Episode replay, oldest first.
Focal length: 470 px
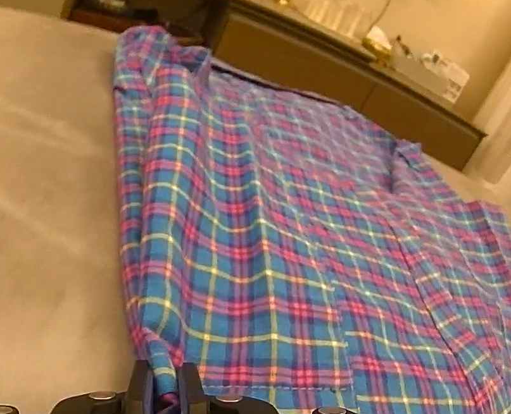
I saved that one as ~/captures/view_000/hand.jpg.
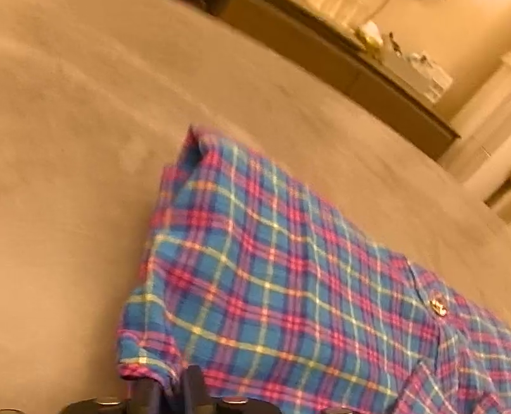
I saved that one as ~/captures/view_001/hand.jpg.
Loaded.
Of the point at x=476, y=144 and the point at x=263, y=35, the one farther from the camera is the point at x=476, y=144.
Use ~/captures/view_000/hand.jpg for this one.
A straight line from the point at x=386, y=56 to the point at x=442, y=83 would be 0.3 m long.
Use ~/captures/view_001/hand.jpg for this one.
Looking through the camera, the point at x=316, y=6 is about 1.7 m away.
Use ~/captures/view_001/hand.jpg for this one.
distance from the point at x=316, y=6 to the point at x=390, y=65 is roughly 0.4 m
